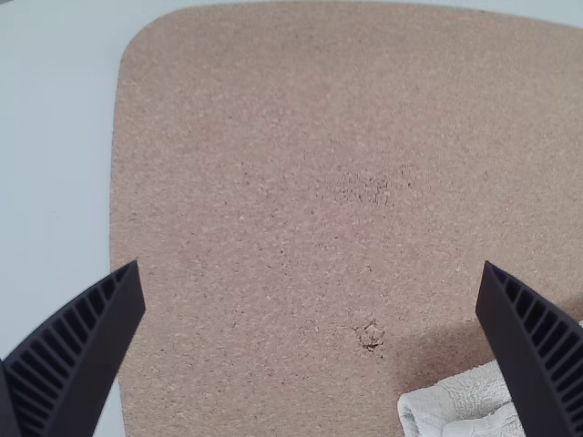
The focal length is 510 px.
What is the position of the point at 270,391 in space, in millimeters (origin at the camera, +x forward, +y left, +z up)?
(215, 20, -74)

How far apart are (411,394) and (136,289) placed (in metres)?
0.146

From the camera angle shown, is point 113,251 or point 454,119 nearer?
point 113,251

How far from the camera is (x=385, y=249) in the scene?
0.234 metres

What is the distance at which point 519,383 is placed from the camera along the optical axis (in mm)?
101

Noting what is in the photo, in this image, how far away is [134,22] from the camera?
0.252 meters

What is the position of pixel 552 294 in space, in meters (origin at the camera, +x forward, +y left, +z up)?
(0.239, -0.127, -0.036)

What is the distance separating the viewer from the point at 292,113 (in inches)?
9.66

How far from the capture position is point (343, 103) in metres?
0.249

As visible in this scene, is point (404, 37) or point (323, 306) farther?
point (404, 37)

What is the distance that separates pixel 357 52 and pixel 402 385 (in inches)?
6.83

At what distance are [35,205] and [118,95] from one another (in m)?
0.074

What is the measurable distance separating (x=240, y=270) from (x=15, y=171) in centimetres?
13.9

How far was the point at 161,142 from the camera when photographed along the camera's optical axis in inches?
9.28

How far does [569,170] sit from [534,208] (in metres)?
0.039

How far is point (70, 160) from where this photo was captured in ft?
0.756

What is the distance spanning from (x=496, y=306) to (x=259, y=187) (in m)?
0.143

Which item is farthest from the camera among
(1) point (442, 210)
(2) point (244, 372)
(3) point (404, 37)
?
(3) point (404, 37)

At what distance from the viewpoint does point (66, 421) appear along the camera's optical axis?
0.257 ft

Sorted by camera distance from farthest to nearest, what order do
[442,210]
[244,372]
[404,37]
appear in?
[404,37] > [442,210] > [244,372]

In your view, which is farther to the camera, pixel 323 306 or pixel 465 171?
pixel 465 171

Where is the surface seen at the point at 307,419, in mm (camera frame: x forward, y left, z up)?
(214, 3, -87)

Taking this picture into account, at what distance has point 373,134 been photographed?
0.247 m
